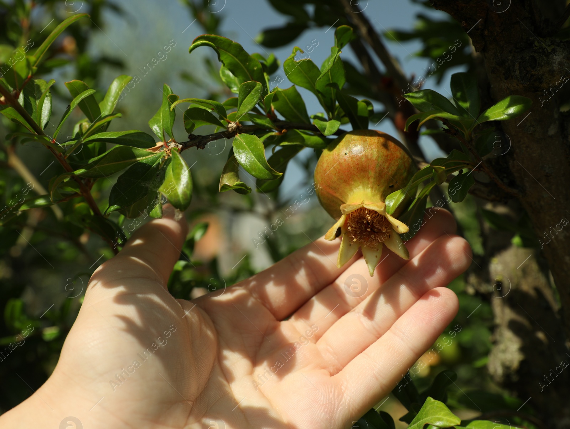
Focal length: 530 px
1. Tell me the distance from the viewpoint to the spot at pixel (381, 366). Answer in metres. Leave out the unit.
0.245
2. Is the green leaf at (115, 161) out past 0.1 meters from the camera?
yes
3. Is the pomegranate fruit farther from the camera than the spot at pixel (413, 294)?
no
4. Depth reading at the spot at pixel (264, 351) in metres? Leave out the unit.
0.274
